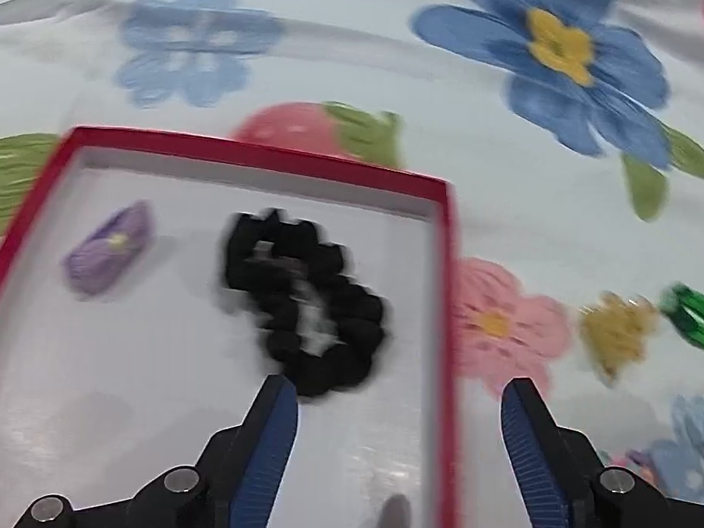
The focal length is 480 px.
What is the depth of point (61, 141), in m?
0.199
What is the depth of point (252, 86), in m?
0.270
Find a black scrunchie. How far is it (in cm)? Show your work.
Location: (293, 254)
Endpoints: (240, 213), (364, 380)
Span in the image = √((364 - 240)² + (380 - 213)²) = 208 px
Actual span ≈ 9.1 cm
Distance from the camera = focal length × actual span / span in the image = 480 × 9.1 / 208 = 21.0 cm
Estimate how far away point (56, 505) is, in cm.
6.1
